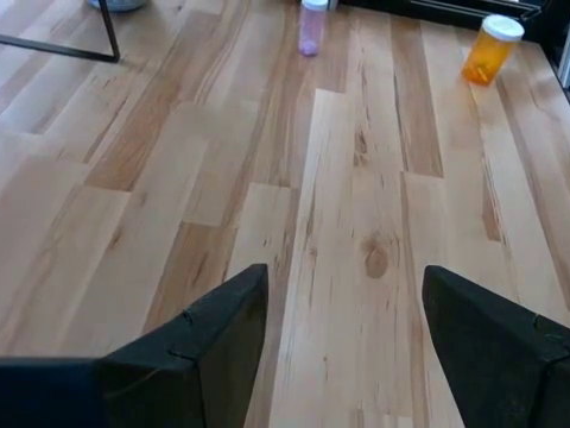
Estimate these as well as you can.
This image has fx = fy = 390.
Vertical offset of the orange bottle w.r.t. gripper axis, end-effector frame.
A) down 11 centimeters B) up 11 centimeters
B)
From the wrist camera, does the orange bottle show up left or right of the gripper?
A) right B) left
A)
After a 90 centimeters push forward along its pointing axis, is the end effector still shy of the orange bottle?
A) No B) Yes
A)
